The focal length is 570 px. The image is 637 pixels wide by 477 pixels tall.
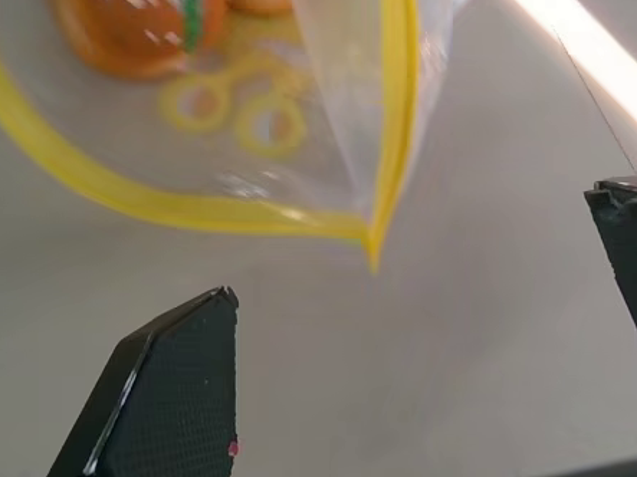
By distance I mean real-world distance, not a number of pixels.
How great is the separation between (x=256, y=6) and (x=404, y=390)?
0.142 metres

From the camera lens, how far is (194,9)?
17.6 cm

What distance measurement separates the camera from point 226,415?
0.097m

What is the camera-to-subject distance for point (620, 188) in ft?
0.274

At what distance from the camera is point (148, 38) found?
6.79 inches

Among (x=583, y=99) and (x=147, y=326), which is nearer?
(x=147, y=326)

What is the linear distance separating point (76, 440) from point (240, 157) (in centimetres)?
12.8

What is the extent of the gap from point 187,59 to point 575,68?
195mm

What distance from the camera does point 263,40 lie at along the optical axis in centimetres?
19.9

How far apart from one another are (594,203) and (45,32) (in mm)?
153

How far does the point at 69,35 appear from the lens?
0.166m

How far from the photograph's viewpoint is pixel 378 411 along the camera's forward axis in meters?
0.185

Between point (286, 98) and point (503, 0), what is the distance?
132mm

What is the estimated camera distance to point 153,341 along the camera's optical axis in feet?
0.267

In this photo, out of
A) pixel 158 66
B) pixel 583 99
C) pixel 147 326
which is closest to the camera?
pixel 147 326

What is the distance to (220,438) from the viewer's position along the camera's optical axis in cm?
9.1

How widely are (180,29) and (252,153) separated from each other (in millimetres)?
44

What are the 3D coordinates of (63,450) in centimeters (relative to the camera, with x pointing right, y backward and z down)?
(-2.9, -6.8, 2.4)

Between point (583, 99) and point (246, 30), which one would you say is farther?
point (583, 99)

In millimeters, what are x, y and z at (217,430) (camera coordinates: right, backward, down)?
(-16, -91, 30)

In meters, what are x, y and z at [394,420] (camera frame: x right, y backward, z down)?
(0.025, -0.187, 0.060)

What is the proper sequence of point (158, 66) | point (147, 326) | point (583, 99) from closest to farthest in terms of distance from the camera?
1. point (147, 326)
2. point (158, 66)
3. point (583, 99)
